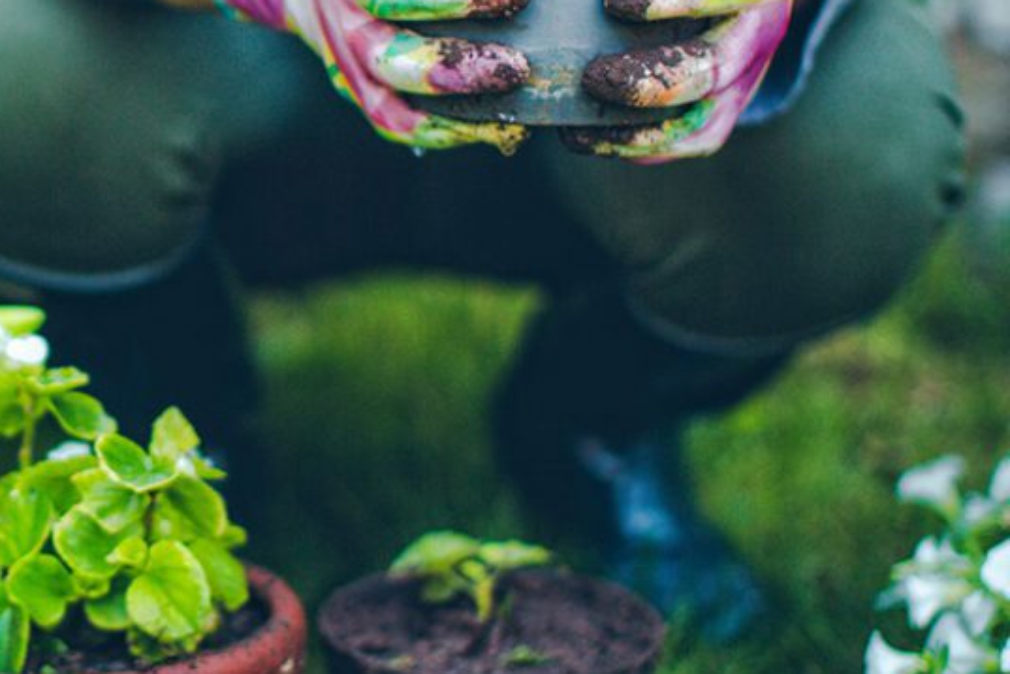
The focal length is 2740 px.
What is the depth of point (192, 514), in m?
1.091
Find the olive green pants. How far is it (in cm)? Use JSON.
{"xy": [315, 183], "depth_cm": 135.3}
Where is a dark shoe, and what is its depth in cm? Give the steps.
Position in the image: (668, 539)
Endpoints: (593, 439), (740, 637)
Size in pixels = sqrt((740 - 593)**2 + (637 - 439)**2) = 247 px
Actual size ~ 12.6 cm
Distance = focal length * actual size / size in pixels = 2740 * 12.6 / 247 = 139.8 cm
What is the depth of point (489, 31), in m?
1.033
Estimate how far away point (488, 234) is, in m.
1.377
